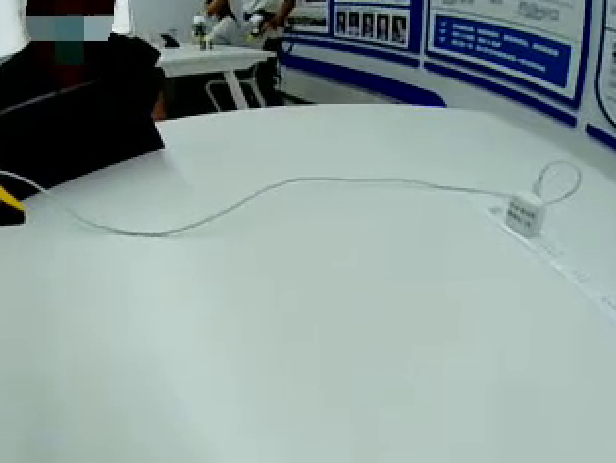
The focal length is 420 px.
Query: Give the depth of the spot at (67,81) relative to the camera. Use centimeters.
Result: 63.7 cm.
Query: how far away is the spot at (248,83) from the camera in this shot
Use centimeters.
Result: 231.3 cm.
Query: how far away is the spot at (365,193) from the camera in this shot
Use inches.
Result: 17.1 in.
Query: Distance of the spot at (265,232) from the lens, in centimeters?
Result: 34.4 cm.
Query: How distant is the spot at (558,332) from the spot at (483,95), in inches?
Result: 95.0 in.
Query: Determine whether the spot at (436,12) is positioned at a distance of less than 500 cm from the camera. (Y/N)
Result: Y.
